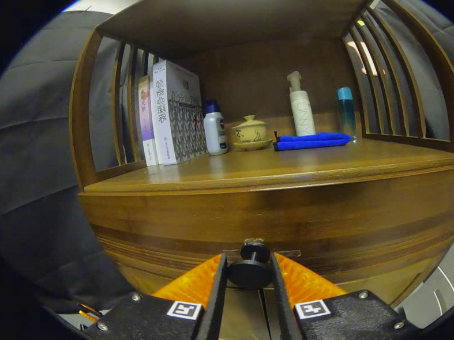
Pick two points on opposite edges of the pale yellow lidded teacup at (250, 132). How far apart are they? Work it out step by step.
Real span ≈ 7.7 cm
Edge pixels: (232, 134), (268, 131)
Span in the image = √((268 − 232)² + (134 − 131)²) = 36 px
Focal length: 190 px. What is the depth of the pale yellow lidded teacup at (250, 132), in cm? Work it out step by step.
Distance from the camera = focal length × real span / span in the image = 190 × 7.7 / 36 = 40.6 cm
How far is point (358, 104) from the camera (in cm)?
41.8
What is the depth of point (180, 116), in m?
0.35
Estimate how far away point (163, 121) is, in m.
0.32
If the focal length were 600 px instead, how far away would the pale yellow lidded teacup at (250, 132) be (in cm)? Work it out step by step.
Distance from the camera = focal length × real span / span in the image = 600 × 7.7 / 36 = 128.3 cm
